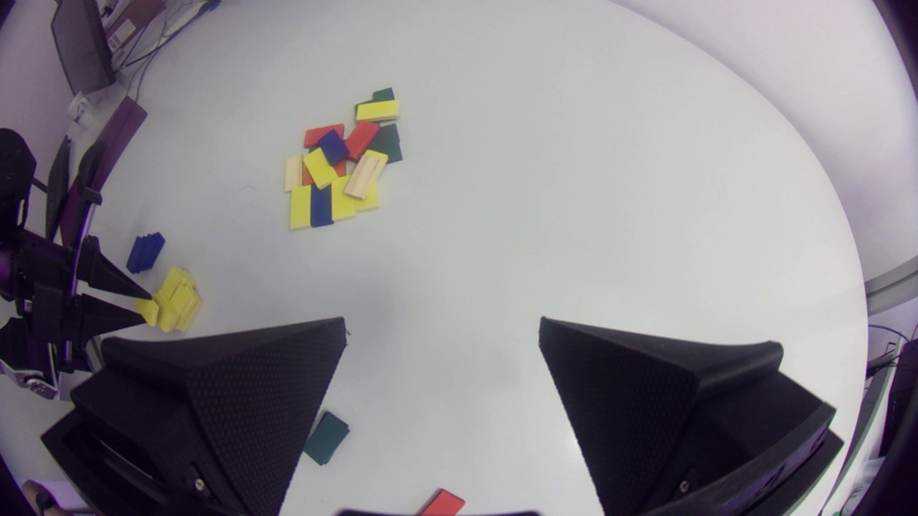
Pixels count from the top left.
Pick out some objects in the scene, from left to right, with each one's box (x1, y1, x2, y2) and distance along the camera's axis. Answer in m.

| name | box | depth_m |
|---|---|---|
| dark green block | [304, 411, 349, 465] | 0.207 |
| blue block | [311, 186, 333, 228] | 0.274 |
| blue block | [318, 131, 349, 166] | 0.281 |
| natural wooden block | [344, 150, 387, 199] | 0.273 |
| red block | [345, 120, 380, 161] | 0.293 |
| dark green block | [368, 123, 402, 163] | 0.293 |
| red block | [419, 489, 465, 516] | 0.189 |

